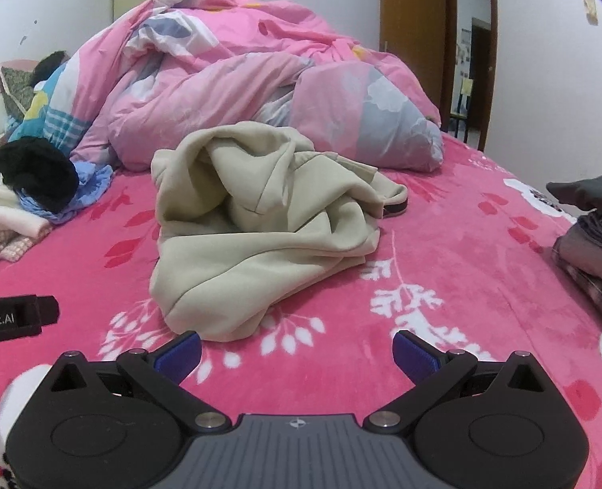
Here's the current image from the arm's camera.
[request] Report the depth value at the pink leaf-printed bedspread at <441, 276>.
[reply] Roughly 0.311 m.
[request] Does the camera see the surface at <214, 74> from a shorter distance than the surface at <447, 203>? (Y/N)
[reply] N
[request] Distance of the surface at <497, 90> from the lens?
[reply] Its depth is about 1.416 m.
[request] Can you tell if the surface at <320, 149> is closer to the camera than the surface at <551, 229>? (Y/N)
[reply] N
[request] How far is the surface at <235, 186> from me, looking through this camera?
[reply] It's about 0.247 m away.
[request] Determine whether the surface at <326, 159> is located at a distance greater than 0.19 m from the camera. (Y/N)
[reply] Y
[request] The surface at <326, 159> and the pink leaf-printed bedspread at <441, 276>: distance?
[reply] That's roughly 0.185 m.
